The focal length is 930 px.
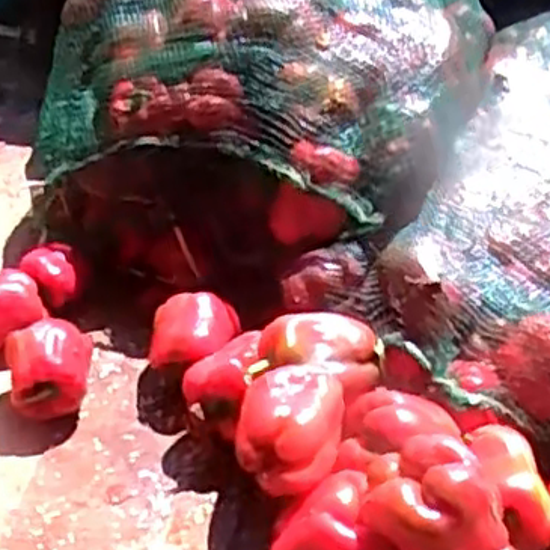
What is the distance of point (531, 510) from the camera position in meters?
0.82

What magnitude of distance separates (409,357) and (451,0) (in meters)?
0.49

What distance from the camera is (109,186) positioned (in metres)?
1.13

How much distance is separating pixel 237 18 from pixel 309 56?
9.4cm

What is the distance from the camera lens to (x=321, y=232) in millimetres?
1019

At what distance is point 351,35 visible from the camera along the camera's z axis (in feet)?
3.48

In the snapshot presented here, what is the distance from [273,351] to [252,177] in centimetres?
23.0

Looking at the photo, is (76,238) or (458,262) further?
(76,238)

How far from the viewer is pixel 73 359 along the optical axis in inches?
37.40

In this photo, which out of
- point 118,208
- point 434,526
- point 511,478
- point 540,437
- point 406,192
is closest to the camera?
point 434,526

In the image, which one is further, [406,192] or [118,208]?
[118,208]

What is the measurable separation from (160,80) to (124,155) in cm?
9.9

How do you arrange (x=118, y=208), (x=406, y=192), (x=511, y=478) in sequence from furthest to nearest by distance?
(x=118, y=208) → (x=406, y=192) → (x=511, y=478)

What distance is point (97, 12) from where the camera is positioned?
3.738ft

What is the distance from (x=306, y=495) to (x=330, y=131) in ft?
1.28

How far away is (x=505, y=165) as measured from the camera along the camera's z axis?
1071 mm

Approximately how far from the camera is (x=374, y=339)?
95.3cm

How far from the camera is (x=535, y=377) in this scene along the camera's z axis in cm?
91.1

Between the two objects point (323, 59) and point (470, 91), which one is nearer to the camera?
point (323, 59)

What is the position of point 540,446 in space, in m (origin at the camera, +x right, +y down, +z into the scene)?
(0.257, 0.165, 0.916)

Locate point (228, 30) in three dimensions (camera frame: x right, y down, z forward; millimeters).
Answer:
(-53, -276, 1033)

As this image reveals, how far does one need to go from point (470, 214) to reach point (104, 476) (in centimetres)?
47.5

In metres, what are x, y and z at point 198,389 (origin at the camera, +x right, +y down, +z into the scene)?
(-0.075, 0.112, 0.918)
